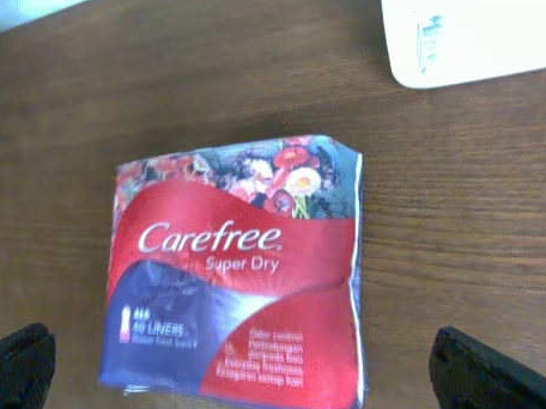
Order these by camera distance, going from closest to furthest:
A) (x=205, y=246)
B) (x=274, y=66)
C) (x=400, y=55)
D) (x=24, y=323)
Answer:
(x=205, y=246)
(x=400, y=55)
(x=274, y=66)
(x=24, y=323)

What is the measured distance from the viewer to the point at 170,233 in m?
0.186

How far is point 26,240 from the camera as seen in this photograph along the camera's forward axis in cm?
30.8

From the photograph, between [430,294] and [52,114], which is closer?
[430,294]

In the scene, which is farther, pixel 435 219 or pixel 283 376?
pixel 435 219

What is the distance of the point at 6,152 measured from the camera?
346 mm

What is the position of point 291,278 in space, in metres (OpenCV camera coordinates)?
(0.007, 0.030, 0.162)

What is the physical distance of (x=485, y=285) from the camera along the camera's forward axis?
0.186 meters

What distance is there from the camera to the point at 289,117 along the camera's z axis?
0.800ft

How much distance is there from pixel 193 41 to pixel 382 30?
13.8 cm

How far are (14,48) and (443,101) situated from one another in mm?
412

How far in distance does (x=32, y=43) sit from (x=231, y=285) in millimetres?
361

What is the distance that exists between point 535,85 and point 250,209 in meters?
0.152

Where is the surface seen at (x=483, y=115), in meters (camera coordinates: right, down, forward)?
(0.105, -0.045, 0.203)

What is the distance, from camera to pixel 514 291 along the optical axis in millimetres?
182

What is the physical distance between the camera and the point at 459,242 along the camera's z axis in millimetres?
194

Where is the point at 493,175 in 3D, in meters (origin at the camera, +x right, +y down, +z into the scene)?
(0.106, -0.014, 0.195)

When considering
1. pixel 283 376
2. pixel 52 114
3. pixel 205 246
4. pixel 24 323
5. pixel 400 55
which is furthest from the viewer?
pixel 52 114

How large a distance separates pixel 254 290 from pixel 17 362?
0.329 ft

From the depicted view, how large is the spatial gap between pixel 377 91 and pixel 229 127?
0.313ft

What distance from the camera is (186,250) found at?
0.593 feet

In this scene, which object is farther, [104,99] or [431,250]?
[104,99]

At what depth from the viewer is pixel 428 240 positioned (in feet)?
0.653
